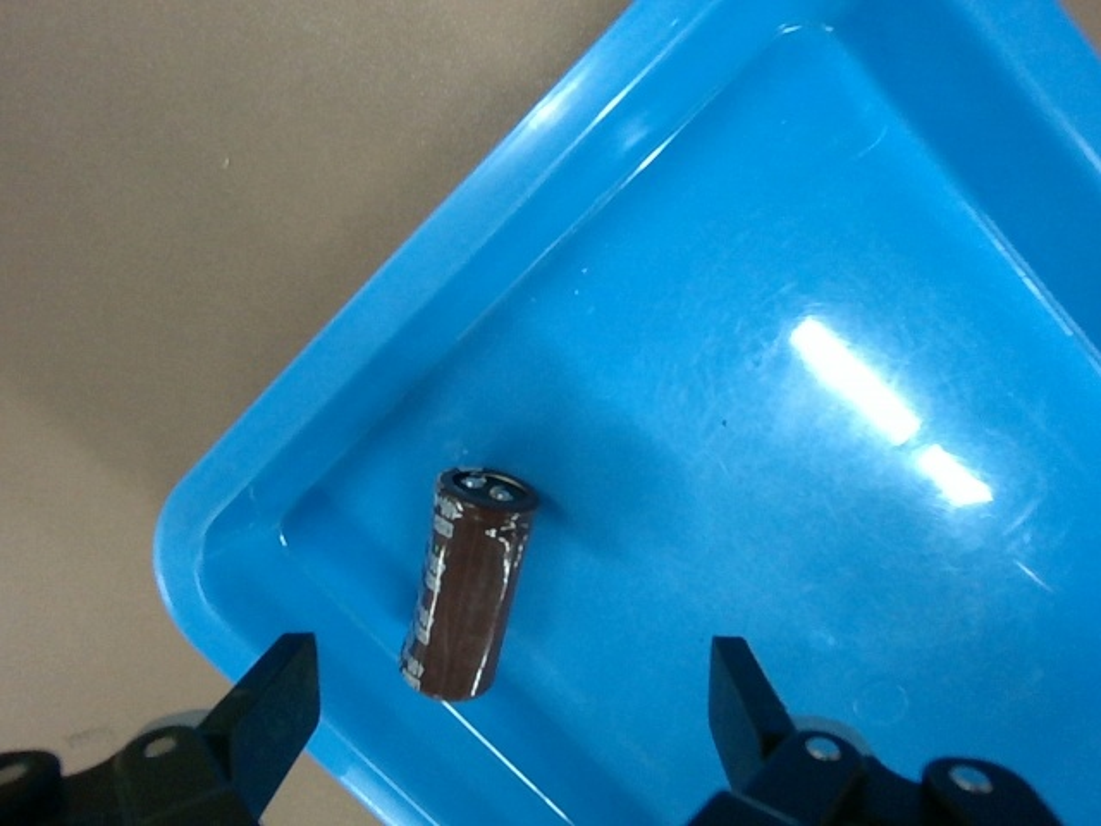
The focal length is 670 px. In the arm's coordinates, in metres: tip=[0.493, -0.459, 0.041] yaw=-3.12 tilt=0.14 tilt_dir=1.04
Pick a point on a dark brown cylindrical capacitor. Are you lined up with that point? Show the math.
Dark brown cylindrical capacitor: pixel (484, 515)
Spot straight below the gripper: (533, 589)
Error right in the picture ≈ -0.008 m
Error up in the picture ≈ 0.034 m
Picture right, in the arm's axes = (cos(yaw), sin(yaw)) = (cos(-3.12), sin(-3.12)) = (-1.000, -0.022)
Picture up, in the arm's axes = (-sin(yaw), cos(yaw)) = (0.022, -1.000)
Move = error right · picture right + error up · picture up = -0.008 · (-1.000, -0.022) + 0.034 · (0.022, -1.000) = (0.009, -0.034) m
Target = tip + move = (0.493, -0.459) + (0.009, -0.034) = (0.502, -0.493) m
Distance to move = √(0.009² + (-0.034)²) = 0.035 m
Lined up (within 0.02 m)? 0.035 ≥ 0.02, so no
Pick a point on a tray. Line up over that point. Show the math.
Tray: pixel (762, 300)
Spot straight below the gripper: (533, 589)
Error right in the picture ≈ 0.066 m
Error up in the picture ≈ 0.088 m
Picture right, in the arm's axes = (cos(yaw), sin(yaw)) = (cos(-3.12), sin(-3.12)) = (-1.000, -0.022)
Picture up, in the arm's axes = (-sin(yaw), cos(yaw)) = (0.022, -1.000)
Move = error right · picture right + error up · picture up = 0.066 · (-1.000, -0.022) + 0.088 · (0.022, -1.000) = (-0.064, -0.089) m
Target = tip + move = (0.493, -0.459) + (-0.064, -0.089) = (0.429, -0.548) m
Distance to move = √((-0.064)² + (-0.089)²) = 0.110 m
Lined up already (within 0.02 m)? 0.110 ≥ 0.02, so no
